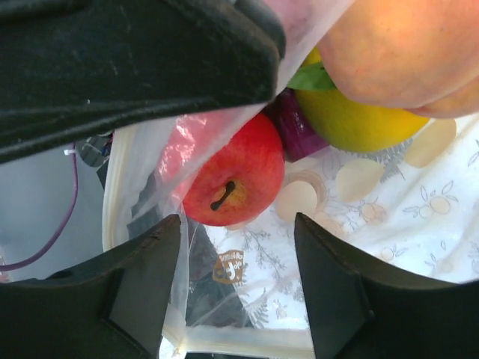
Turn the picture a quarter turn clockwise: would the red apple be above or below the yellow fruit at (x=353, y=126)?
(1) below (2) above
Answer: 2
If the yellow fruit at (x=353, y=126) were turned to face toward the red apple, which way would it face in the image, left or right?
(1) left (2) right
Answer: 1
Starting a slow downward pan at the top of the picture, which would a viewer see before the other: the yellow fruit at (x=353, y=126) or the red apple?
(1) the yellow fruit (2) the red apple
Answer: 1
